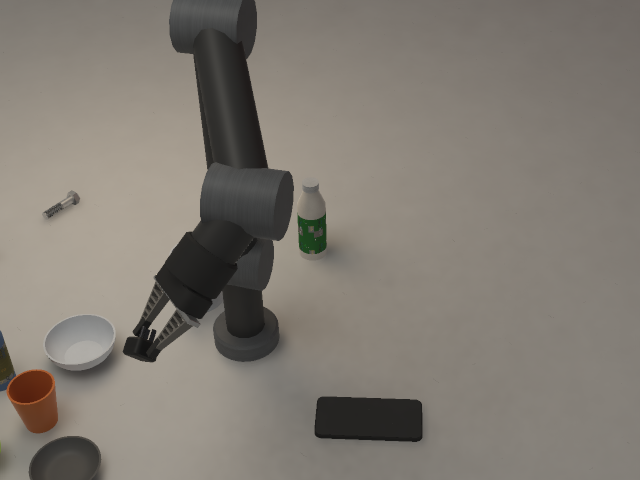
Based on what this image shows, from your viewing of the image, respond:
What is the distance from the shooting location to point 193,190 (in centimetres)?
188.3

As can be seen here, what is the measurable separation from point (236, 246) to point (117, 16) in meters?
1.618

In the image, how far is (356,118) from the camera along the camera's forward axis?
2079 millimetres

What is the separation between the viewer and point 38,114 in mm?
2127

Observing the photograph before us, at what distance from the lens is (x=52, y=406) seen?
1389mm

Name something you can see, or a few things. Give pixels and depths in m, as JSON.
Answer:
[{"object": "charger", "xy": [140, 345], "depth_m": 1.100}, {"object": "bolt", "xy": [62, 204], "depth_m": 1.827}]

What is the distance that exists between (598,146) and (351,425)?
0.920 meters

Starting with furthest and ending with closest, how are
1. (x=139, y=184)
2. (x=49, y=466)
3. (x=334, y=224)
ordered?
(x=139, y=184)
(x=334, y=224)
(x=49, y=466)

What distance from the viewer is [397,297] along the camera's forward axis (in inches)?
63.83

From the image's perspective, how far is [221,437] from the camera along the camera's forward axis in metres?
1.393

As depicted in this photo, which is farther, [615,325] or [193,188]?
[193,188]

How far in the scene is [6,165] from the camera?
197.0 centimetres

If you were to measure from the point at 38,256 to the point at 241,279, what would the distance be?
52.0 centimetres

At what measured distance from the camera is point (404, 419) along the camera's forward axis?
55.13 inches

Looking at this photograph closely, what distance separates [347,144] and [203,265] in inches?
38.47

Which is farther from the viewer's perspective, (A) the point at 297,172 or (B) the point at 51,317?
(A) the point at 297,172

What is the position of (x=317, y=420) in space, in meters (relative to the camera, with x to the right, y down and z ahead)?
(-0.004, 0.271, 1.403)

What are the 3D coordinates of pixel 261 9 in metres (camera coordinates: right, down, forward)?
(-0.158, -0.622, 2.522)
